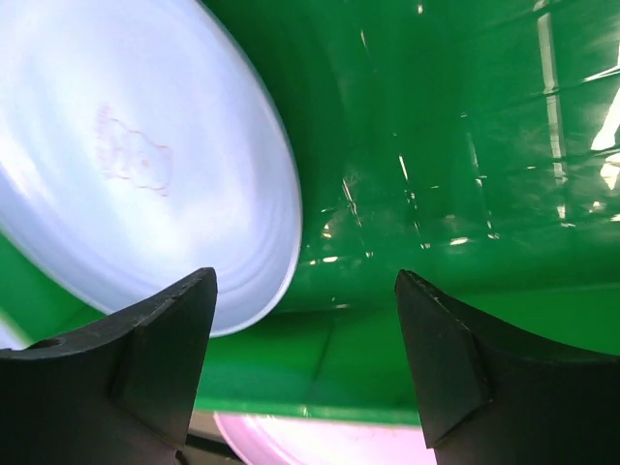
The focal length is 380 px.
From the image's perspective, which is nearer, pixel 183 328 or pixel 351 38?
pixel 183 328

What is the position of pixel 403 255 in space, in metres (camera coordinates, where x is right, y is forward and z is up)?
(0.042, 0.174, -0.011)

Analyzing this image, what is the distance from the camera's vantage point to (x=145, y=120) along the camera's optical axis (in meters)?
0.174

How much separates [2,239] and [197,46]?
0.170 m

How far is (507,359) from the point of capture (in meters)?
0.067

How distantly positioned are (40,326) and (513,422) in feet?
0.827

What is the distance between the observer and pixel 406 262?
0.176m

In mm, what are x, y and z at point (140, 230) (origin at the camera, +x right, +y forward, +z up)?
(-97, 214, 1)

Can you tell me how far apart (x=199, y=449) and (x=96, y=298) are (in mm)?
246

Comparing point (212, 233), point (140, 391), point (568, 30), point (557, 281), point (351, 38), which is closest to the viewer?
point (140, 391)

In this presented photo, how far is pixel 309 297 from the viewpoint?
208mm

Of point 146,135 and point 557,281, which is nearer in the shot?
point 557,281

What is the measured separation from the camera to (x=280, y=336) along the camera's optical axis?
0.670ft

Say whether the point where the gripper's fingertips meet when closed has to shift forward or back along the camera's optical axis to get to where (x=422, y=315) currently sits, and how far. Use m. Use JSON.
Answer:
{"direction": "back", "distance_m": 0.033}

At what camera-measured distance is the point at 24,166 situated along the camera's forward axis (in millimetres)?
203

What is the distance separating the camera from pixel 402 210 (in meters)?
0.162

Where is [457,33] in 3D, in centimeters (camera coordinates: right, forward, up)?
(4.8, 12.2, 6.5)

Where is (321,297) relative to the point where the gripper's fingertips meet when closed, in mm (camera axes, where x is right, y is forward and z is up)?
(8, 56, -18)

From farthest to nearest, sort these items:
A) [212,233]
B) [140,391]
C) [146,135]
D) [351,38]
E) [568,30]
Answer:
[212,233] → [146,135] → [351,38] → [568,30] → [140,391]

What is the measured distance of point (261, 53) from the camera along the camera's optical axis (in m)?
0.147

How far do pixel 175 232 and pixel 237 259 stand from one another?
3.9cm

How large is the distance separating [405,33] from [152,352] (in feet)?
0.408

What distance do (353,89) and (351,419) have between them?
131 millimetres

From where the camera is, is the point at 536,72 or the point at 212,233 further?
the point at 212,233

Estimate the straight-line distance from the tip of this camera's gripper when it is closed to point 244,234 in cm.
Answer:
5.6

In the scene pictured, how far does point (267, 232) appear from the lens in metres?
0.184

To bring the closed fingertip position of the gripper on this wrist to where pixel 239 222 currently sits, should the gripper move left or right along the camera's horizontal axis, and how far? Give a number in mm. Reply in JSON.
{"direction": "left", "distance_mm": 33}
